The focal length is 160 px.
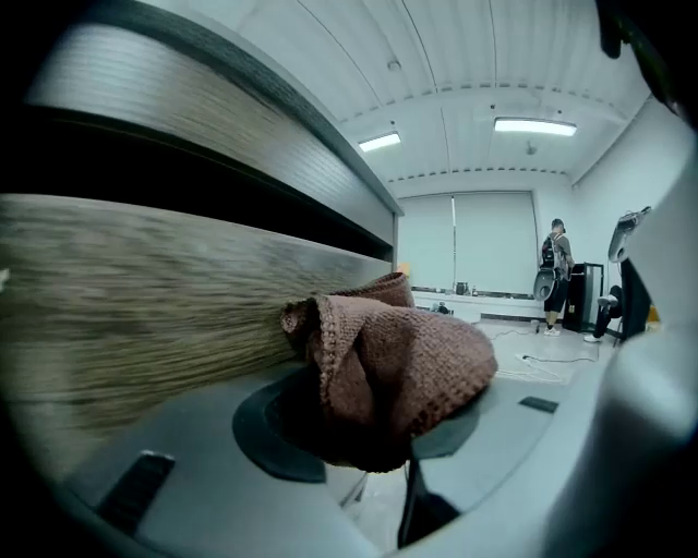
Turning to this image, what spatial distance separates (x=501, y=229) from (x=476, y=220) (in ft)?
1.771

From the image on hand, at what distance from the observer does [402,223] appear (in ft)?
11.789

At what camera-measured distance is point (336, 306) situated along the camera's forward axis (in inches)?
3.14

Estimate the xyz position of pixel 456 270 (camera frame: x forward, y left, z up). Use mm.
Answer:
(2993, -2102, 120)

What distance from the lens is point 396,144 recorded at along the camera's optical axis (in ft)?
7.609

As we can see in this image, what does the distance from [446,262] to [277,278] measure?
361.9cm

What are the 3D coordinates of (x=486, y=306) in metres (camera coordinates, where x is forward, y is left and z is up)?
(2.522, -2.494, -0.556)

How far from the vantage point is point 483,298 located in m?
2.564

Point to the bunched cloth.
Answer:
(394, 366)

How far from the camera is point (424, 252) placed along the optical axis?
3345 millimetres

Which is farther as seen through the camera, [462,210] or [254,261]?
[462,210]

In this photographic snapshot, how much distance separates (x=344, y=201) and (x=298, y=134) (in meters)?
0.058

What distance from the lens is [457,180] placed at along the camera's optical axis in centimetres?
285.5

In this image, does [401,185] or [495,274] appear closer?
[495,274]

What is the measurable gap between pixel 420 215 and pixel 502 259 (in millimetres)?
1939

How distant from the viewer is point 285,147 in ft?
0.236

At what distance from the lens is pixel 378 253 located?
22.1cm

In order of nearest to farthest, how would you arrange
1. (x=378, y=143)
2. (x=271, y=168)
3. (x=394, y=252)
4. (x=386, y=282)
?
1. (x=271, y=168)
2. (x=386, y=282)
3. (x=394, y=252)
4. (x=378, y=143)
